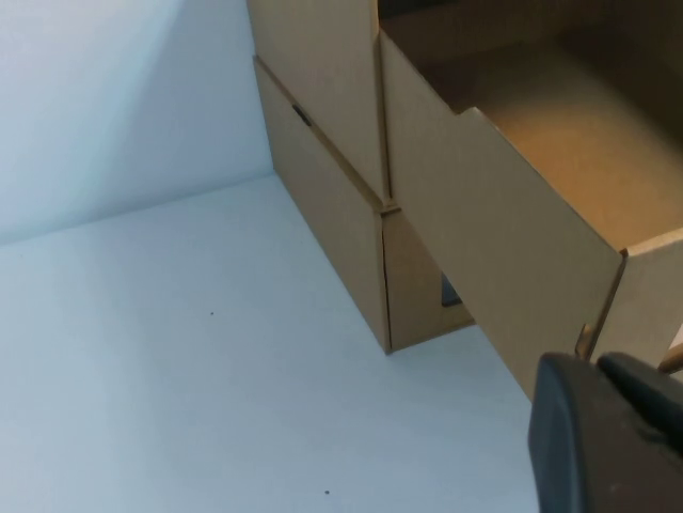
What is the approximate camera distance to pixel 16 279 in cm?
67.5

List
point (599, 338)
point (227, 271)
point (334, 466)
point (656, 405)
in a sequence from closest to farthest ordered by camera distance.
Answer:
1. point (656, 405)
2. point (599, 338)
3. point (334, 466)
4. point (227, 271)

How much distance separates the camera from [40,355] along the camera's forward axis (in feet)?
1.904

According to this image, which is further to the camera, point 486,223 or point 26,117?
point 26,117

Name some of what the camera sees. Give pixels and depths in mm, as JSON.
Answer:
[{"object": "pale wall", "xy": [95, 95], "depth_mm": 652}]

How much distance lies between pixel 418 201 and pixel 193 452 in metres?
0.255

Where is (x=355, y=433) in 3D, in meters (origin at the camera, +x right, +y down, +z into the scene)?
(0.008, 0.124, 0.473)

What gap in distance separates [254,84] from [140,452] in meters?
0.399

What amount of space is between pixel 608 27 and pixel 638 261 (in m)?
0.436

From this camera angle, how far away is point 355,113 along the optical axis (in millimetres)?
415

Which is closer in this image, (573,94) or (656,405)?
(656,405)

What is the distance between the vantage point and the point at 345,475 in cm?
44.8

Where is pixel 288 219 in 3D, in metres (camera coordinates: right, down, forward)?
(-0.060, -0.046, 0.699)

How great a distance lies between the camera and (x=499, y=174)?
26.9 centimetres

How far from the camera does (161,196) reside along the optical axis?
2.444 feet

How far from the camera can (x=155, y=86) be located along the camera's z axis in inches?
26.18

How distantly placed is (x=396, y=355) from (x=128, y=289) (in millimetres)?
282

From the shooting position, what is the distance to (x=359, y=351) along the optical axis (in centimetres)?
53.7
